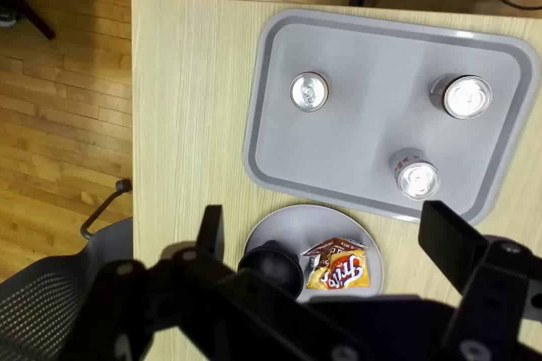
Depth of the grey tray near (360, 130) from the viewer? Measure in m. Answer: Approximately 0.612 metres.
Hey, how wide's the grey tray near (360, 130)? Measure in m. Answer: Approximately 0.413 metres.
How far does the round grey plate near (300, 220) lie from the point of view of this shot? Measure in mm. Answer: Approximately 682 millimetres.
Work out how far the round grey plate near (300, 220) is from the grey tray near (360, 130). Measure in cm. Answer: Approximately 19.6 centimetres.
